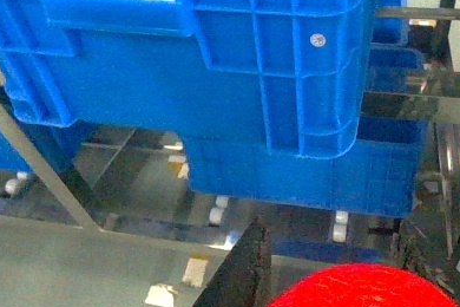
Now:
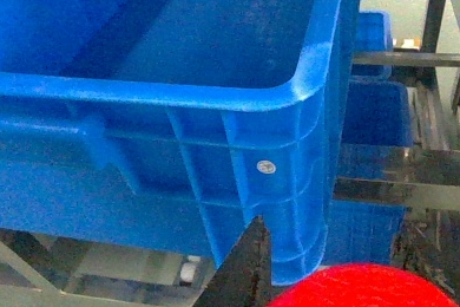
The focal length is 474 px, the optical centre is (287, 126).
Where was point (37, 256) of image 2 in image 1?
[81, 193]
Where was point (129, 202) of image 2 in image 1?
[200, 80]
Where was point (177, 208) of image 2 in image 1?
[240, 84]
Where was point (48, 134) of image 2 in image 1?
[152, 3]
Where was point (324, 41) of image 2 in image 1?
out of view
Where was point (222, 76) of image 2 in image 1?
hidden
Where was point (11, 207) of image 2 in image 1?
[98, 92]
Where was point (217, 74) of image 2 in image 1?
hidden
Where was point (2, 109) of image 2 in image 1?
out of view
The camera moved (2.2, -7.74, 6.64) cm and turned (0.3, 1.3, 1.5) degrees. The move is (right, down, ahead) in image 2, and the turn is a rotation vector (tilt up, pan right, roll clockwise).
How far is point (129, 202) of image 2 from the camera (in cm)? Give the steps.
Same point in image 1: (200, 80)
Lens distortion: small
With the camera's turn undone = (200, 80) rotated by (-0.3, -1.3, -1.5) degrees = (188, 85)
Parallax in y = 85 - 202 = -117 px
Pixels from centre = 85 - 126 = -41 px
Depth = (focal length * move down - pixels from centre * move ahead) / parallax = (474 * (-7.74) - (-41) * 6.64) / (-117) = (-3668.76 - (-272.24)) / (-117) = -3396.52 / (-117) = 29.0 cm
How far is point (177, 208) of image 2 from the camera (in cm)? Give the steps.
Same point in image 1: (240, 84)
Lens distortion: small
With the camera's turn undone = (240, 84) rotated by (-0.3, -1.3, -1.5) degrees = (228, 88)
Parallax in y = 88 - 208 = -120 px
Pixels from centre = 88 - 126 = -38 px
Depth = (focal length * move down - pixels from centre * move ahead) / parallax = (474 * (-7.74) - (-38) * 6.64) / (-120) = (-3668.76 - (-252.32)) / (-120) = -3416.44 / (-120) = 28.5 cm
